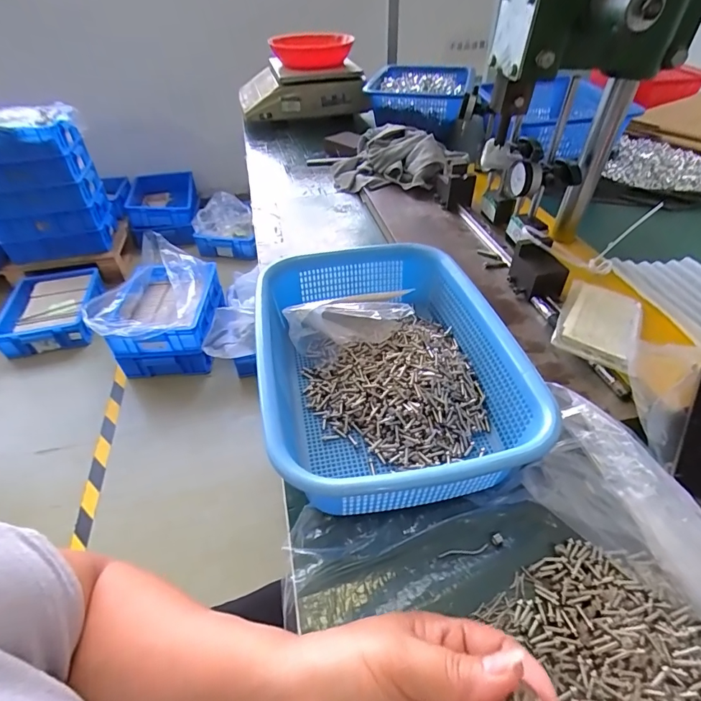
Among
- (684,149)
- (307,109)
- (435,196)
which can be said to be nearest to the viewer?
(435,196)

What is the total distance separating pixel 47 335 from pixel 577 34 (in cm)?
191.7

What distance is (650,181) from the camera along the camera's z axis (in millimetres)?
738

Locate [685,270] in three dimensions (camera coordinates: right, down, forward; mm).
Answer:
(441, -105, 560)

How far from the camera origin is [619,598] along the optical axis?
0.881 ft

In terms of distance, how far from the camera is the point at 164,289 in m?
1.750

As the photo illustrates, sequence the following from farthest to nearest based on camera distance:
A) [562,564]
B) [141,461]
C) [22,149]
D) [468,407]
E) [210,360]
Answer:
1. [22,149]
2. [210,360]
3. [141,461]
4. [468,407]
5. [562,564]

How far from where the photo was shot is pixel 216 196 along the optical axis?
2.213m

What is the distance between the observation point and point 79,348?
5.560 ft

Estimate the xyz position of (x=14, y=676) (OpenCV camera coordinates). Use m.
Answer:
(-0.166, 0.162, 0.211)

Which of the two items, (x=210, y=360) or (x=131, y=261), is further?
(x=131, y=261)

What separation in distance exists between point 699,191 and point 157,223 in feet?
7.714

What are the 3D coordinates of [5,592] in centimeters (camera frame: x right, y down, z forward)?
(-18.2, 12.8, 22.5)

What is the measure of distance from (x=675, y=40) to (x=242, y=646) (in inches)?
24.95

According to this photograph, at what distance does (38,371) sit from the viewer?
5.663ft

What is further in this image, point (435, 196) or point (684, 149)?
point (684, 149)

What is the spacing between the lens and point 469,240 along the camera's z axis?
588 mm

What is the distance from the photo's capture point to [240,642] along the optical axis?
0.240 m

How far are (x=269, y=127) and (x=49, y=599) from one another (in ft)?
3.710

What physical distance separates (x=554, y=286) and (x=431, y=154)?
1.122 feet

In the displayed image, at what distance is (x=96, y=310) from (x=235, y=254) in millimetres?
882

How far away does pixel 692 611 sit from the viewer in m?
0.262

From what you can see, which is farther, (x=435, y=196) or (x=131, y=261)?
(x=131, y=261)
